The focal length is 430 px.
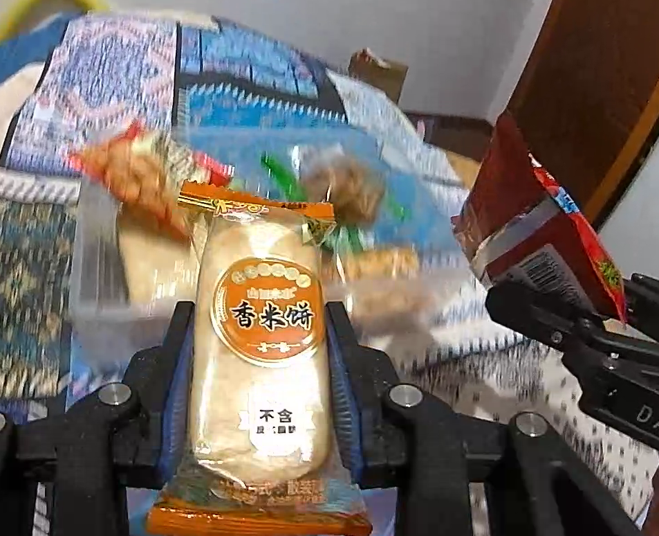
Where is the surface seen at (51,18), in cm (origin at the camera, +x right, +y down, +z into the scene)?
(-82.6, -73.9, 91.5)

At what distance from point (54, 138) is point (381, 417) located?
0.397 metres

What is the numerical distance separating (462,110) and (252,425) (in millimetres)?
2286

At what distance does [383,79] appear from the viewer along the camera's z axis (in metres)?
1.322

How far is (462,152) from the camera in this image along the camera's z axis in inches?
78.35

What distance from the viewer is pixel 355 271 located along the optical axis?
0.966 feet

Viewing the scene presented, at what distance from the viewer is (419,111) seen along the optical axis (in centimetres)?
195.4

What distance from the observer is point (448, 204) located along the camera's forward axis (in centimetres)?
46.0

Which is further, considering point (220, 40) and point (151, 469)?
point (220, 40)

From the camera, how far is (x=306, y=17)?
4.388 ft

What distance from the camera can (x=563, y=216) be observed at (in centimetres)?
13.5

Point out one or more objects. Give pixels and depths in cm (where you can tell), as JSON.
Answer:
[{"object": "orange rice cracker packet", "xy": [259, 348], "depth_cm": 10.3}, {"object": "clear plastic box", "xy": [104, 265]}]

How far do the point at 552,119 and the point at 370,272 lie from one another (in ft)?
6.608

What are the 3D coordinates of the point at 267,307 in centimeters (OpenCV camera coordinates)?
(-1.6, 1.0, 10.8)

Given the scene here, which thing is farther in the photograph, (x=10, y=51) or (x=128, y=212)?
(x=10, y=51)

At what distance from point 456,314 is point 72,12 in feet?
4.350

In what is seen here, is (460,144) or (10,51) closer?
(10,51)

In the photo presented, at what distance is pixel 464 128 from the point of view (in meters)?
2.192
